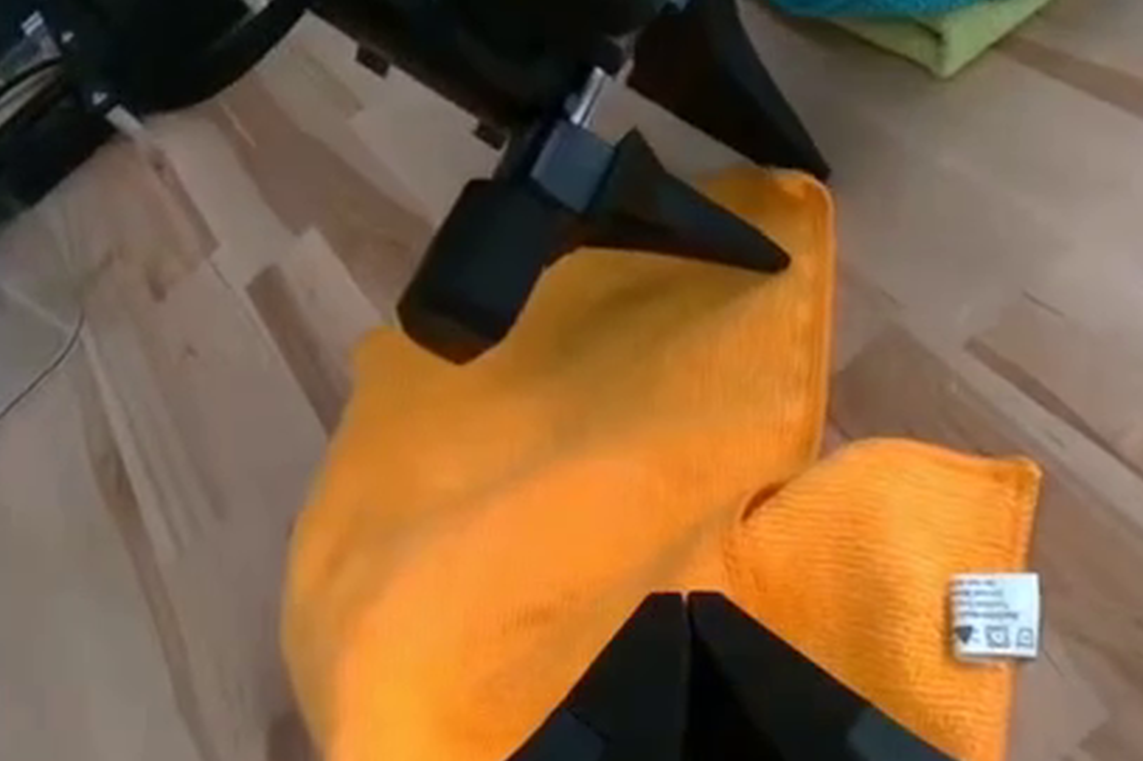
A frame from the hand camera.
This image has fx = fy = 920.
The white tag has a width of 2.1 cm.
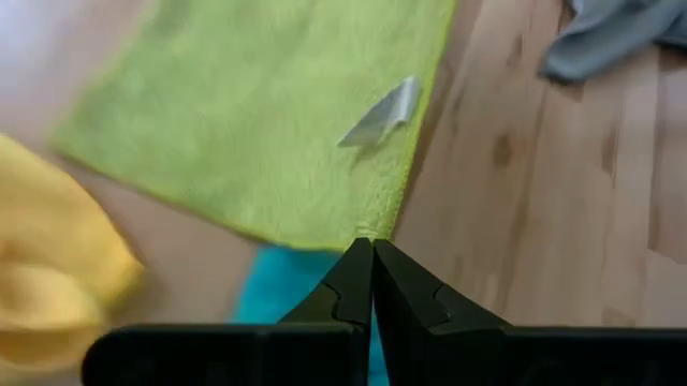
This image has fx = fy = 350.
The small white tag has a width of 2.5 cm.
